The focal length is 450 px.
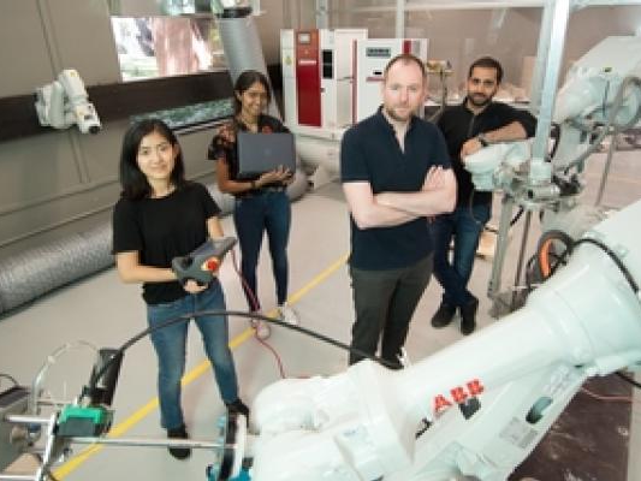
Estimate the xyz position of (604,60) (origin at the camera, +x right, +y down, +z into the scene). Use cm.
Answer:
(133, -84, 209)

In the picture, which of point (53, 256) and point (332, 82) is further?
point (332, 82)

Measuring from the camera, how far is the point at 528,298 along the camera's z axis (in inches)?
31.2

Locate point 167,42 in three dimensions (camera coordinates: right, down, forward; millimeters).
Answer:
(-1366, -1772, 4114)

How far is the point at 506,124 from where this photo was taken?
2224 millimetres

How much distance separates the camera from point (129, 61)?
3.80m

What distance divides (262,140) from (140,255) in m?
0.95

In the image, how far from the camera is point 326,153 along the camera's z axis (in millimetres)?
4625

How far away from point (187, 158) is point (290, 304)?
2.20 meters

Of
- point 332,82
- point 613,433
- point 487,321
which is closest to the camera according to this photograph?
point 613,433

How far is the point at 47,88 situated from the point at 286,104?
7.75 feet

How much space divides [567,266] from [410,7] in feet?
14.3

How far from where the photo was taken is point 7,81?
3.09m

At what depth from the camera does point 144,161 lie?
152 cm

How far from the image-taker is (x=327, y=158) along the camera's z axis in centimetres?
464

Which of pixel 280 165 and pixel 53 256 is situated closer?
pixel 280 165

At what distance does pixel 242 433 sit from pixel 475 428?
447mm

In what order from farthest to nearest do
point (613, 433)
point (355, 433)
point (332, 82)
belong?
point (332, 82)
point (613, 433)
point (355, 433)

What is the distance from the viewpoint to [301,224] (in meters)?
4.26

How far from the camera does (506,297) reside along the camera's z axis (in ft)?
9.02

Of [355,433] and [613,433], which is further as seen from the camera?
[613,433]

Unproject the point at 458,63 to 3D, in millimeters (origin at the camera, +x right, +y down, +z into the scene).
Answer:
(1587, -2035, 5164)

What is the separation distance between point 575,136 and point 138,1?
11.2ft
